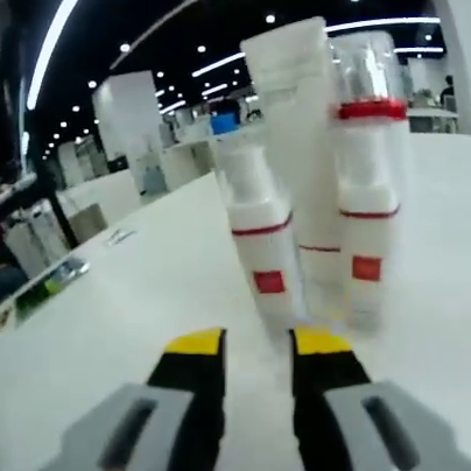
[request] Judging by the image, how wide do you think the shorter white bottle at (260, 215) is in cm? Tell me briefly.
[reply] The estimated width of the shorter white bottle at (260, 215) is 2.7 centimeters.
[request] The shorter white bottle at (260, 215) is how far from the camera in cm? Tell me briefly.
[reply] The shorter white bottle at (260, 215) is at a depth of 10.6 centimeters.
